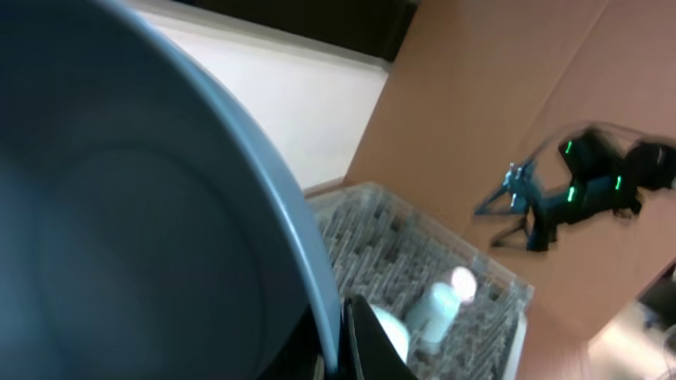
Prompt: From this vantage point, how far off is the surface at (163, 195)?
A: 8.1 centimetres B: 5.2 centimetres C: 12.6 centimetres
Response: C

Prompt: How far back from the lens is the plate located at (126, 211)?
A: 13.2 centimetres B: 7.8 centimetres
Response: A

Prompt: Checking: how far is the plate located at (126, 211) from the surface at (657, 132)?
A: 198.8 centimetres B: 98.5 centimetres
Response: B

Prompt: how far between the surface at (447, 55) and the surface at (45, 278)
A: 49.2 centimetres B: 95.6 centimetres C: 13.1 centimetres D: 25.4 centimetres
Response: B

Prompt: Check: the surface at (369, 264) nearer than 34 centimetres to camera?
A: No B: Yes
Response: A

